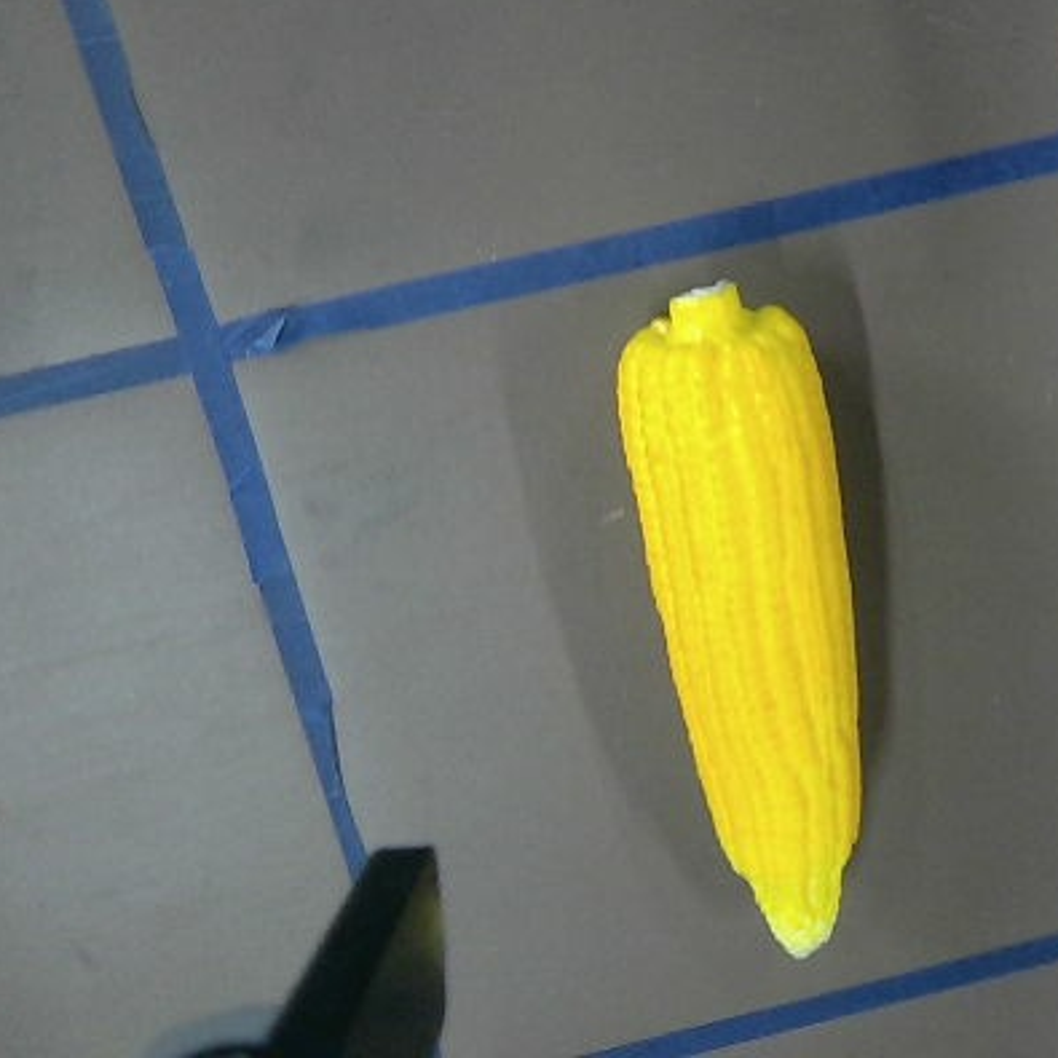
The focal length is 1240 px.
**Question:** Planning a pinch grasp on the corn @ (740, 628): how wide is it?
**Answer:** Best guess: 0.048 m.

